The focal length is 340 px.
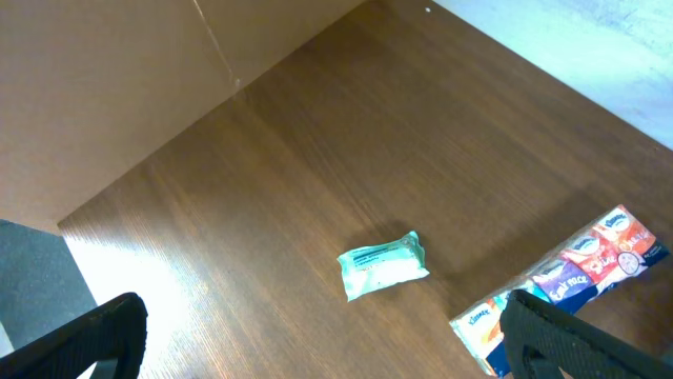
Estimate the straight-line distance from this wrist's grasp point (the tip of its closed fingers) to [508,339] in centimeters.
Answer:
4.8

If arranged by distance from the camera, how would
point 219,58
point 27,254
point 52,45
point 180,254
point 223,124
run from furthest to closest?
point 27,254, point 223,124, point 219,58, point 180,254, point 52,45

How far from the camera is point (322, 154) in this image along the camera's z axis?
0.57 meters

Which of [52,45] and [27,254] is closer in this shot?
[52,45]

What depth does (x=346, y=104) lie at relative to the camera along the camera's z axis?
1.991ft

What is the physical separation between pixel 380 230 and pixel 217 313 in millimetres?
264

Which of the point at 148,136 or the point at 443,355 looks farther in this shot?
the point at 148,136

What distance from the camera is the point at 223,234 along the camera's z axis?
0.53 m

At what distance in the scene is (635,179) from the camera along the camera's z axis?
19.83 inches

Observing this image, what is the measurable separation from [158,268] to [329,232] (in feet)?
0.88

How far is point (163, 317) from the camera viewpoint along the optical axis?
1.608 ft

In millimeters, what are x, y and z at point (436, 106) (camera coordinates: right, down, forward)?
(172, -144, 587)

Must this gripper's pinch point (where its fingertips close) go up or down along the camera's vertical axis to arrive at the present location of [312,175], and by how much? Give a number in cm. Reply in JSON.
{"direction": "up", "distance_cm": 5.9}

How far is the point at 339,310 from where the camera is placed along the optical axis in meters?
0.47

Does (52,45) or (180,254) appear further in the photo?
(180,254)

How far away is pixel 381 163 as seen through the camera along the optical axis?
0.56 metres

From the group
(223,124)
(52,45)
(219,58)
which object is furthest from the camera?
(223,124)

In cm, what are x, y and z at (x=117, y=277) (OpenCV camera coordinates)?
(-33.8, 13.3, 52.1)

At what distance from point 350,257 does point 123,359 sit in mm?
397

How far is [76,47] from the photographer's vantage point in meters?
0.42

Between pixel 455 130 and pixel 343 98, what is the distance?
20.2 centimetres

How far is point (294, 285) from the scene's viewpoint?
0.49 metres

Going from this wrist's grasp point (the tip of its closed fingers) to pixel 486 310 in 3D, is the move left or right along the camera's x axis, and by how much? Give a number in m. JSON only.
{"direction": "right", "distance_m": 0.178}

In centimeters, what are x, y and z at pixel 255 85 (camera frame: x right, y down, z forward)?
(-15.5, -19.8, 64.5)

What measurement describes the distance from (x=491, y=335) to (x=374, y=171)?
280 mm

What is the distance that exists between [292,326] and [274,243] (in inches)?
4.81

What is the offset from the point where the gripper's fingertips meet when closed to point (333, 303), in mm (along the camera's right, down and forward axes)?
(-4, 124, 380)
